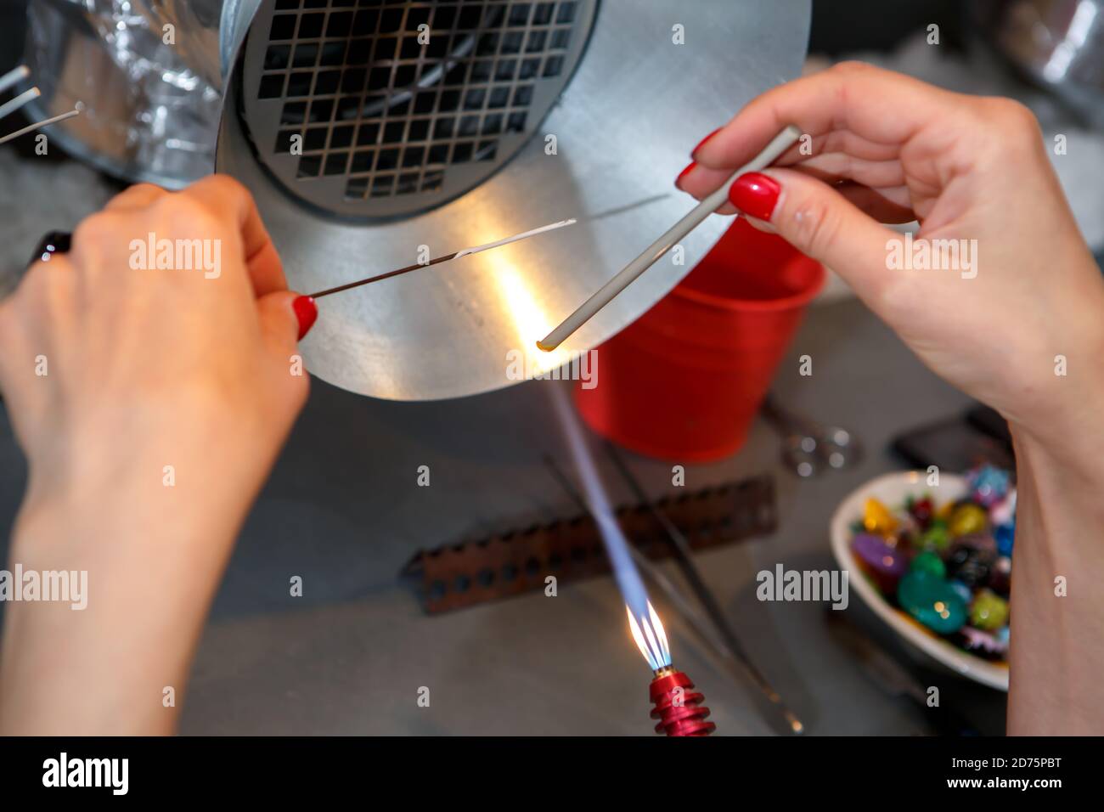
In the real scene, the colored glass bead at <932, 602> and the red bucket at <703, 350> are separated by six inches, point to point.
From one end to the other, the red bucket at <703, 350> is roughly five inches.
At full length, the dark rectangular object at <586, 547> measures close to six inches.
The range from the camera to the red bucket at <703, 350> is twenty-six inches.
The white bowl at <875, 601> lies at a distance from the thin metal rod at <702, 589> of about three inches.
